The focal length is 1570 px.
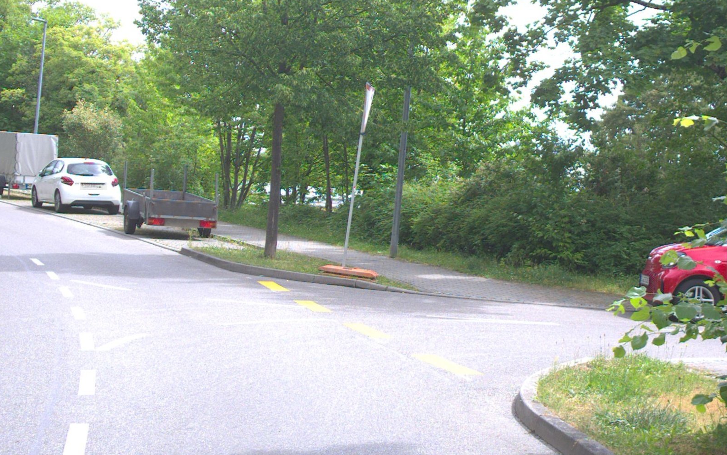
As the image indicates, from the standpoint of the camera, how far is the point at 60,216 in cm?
4022

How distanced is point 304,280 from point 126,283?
9.85ft

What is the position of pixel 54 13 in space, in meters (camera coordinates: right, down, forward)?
(-14.03, -9.61, 71.12)

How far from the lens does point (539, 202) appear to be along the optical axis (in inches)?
1045

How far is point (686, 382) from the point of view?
12172mm

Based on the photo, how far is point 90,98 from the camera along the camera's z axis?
190ft

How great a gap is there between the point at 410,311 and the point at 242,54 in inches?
342

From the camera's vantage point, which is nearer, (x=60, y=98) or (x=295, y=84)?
(x=295, y=84)

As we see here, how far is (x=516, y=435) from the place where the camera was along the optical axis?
9926 millimetres

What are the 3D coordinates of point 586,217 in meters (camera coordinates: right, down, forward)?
(3.73, -0.16, 26.25)

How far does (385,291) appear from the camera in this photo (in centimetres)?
2265

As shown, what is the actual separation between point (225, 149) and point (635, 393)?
37.5m

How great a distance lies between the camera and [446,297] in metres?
22.3

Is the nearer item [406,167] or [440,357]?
[440,357]

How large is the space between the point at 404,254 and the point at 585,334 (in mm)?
11913

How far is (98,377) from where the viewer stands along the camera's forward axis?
1236 cm

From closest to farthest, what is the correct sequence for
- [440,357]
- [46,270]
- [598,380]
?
[598,380] → [440,357] → [46,270]

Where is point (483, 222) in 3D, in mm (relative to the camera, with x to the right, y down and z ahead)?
(2185, -93, 28638)

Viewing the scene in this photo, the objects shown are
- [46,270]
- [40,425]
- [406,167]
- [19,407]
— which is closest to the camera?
[40,425]

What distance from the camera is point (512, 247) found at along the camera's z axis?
88.7ft

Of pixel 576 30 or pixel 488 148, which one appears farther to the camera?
pixel 488 148

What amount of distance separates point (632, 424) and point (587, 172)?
19.2m

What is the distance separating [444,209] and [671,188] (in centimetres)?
456
